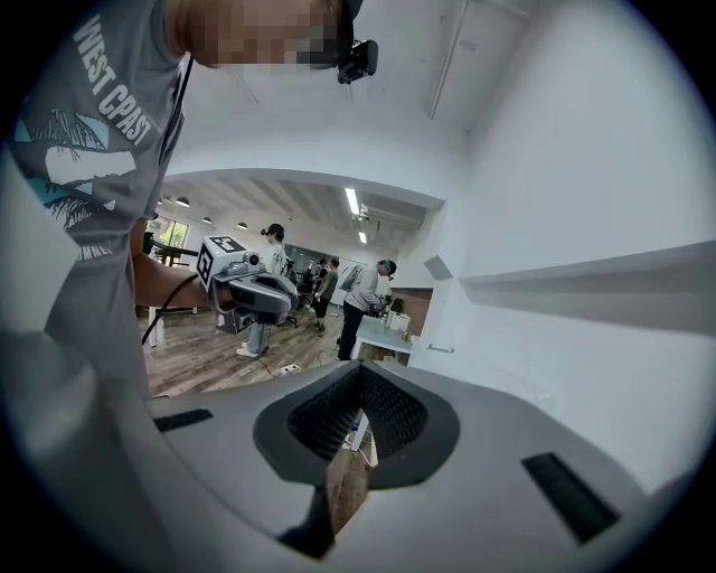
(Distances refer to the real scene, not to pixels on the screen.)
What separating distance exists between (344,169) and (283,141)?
0.81 m

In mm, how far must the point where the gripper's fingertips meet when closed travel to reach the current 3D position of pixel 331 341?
3202

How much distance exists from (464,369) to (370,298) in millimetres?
1502

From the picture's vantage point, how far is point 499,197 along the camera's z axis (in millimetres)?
713

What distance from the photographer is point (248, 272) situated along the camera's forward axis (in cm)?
25.7

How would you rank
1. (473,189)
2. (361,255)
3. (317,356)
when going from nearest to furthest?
(473,189), (317,356), (361,255)

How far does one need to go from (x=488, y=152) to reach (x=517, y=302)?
1069 millimetres

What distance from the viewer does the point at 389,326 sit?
2.24 meters

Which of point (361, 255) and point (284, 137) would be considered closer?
point (284, 137)

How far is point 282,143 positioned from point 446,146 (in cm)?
162.6

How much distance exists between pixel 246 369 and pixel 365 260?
13.777 ft

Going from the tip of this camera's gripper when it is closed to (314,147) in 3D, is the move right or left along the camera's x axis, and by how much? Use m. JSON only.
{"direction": "left", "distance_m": 0.426}

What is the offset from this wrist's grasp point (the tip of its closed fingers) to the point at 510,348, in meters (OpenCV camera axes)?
(0.730, 0.251, 0.521)

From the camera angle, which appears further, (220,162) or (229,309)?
(220,162)

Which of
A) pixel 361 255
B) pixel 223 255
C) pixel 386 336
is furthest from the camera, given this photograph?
pixel 361 255

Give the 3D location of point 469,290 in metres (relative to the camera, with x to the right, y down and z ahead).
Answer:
(0.788, 0.035, 1.103)

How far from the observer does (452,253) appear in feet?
3.74

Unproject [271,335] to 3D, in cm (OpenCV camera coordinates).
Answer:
(-147.1, 81.7, 254.0)

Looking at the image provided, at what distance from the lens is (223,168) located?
1.38 metres

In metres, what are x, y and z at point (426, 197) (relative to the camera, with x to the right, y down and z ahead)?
(0.551, -0.735, 1.263)

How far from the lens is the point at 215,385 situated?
110.0 centimetres

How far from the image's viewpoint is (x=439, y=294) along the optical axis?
133.4cm

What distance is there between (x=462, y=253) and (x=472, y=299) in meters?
0.34

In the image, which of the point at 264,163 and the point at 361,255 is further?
the point at 361,255

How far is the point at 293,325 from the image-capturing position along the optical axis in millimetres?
3351

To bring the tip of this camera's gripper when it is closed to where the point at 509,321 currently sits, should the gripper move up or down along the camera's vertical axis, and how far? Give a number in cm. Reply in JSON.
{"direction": "down", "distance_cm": 13.0}

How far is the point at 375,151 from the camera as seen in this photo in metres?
1.27
